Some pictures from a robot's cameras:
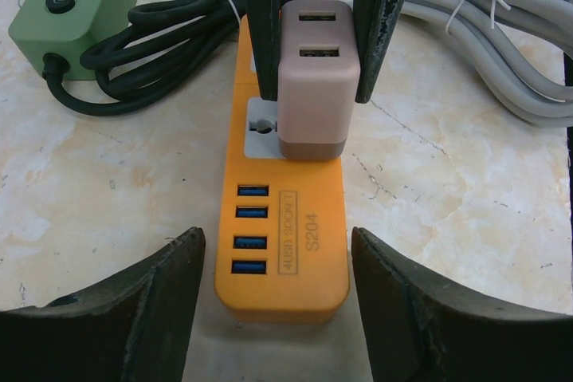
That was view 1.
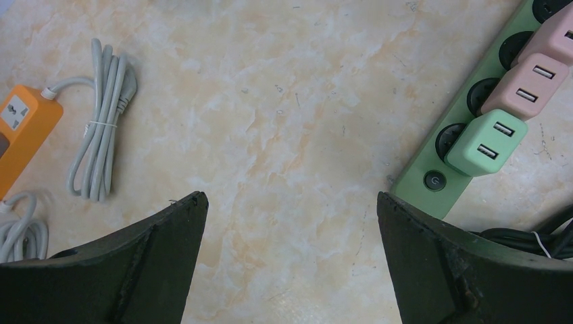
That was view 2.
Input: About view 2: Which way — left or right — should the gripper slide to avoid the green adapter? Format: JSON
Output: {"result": "left"}
